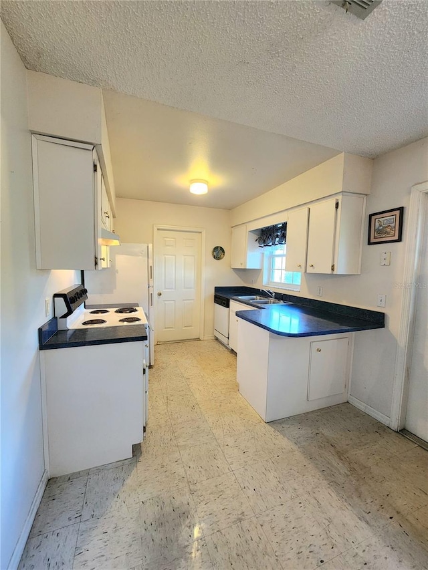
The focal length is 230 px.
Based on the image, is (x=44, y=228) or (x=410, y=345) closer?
(x=44, y=228)

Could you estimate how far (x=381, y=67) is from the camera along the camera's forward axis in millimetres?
1206

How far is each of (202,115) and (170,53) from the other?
0.51 meters

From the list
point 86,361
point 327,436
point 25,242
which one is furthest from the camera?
point 327,436

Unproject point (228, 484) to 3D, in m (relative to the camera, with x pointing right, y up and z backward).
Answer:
(0.09, -1.29, -1.49)

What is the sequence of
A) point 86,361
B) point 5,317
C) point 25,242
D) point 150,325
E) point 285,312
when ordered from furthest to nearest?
point 150,325 > point 285,312 > point 86,361 > point 25,242 > point 5,317

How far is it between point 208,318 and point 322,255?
249cm

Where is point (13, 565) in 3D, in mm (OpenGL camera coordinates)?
(-893, -1252, -1030)

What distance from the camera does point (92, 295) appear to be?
111 inches

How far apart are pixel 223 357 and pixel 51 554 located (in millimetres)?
2600

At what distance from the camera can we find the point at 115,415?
1.61 metres

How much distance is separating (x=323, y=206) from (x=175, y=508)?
271 cm

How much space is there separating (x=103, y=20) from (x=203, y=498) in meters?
2.49

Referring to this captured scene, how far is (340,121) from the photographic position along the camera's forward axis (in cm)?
166

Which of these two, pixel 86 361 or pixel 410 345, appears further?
pixel 410 345

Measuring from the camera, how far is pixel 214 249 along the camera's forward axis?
14.0 ft

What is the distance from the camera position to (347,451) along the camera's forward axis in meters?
1.79

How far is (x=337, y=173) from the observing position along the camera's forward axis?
2188 millimetres

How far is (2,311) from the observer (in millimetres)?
984

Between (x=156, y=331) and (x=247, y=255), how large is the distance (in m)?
2.05

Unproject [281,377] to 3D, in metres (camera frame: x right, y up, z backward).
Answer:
(0.61, -0.85, -2.11)

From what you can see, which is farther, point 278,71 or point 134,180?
point 134,180

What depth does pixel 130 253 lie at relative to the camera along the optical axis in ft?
9.77
